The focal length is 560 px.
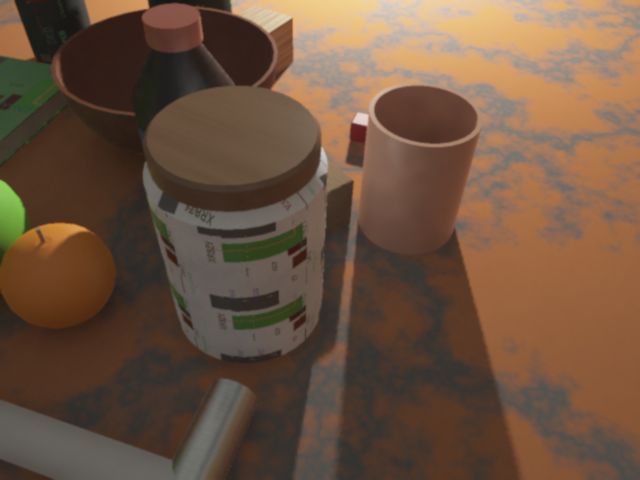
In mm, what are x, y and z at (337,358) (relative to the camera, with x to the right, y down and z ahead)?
(10, 69, 327)

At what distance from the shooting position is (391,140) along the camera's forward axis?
1.076 feet

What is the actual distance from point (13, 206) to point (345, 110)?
286 mm

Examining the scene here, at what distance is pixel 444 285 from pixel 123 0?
524mm

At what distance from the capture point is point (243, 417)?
0.279 meters

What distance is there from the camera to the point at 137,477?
0.828ft

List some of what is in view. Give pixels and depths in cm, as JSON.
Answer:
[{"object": "block", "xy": [359, 128], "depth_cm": 46.4}]

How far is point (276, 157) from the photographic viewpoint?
24.3 centimetres

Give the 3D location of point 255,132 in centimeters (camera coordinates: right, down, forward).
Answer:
(-2.9, -4.9, 25.6)

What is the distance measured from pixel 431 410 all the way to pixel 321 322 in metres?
0.083

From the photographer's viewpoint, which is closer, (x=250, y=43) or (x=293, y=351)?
(x=293, y=351)

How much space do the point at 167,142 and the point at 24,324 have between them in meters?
0.170

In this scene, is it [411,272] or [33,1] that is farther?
[33,1]

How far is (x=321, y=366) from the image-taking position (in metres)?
0.323

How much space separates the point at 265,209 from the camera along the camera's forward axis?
243 millimetres

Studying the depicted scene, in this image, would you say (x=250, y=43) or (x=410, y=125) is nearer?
(x=410, y=125)

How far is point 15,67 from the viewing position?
0.510 m

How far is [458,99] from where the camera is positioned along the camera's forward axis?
1.186 feet
